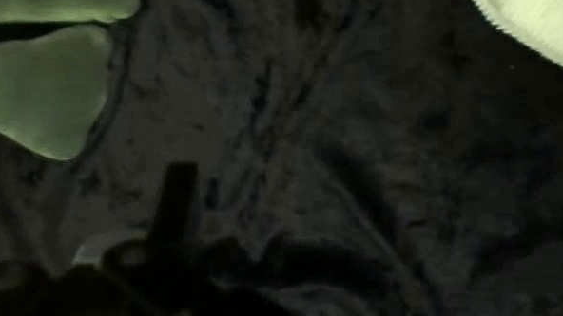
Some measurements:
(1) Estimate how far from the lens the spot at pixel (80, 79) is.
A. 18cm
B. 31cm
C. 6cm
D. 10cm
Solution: B
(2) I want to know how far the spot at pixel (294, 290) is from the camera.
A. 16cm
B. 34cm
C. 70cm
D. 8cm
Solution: B
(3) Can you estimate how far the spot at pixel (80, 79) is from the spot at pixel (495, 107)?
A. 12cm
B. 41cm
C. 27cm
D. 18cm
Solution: D
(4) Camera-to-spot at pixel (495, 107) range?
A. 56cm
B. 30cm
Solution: B
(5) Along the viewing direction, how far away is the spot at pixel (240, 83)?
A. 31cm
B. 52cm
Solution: A
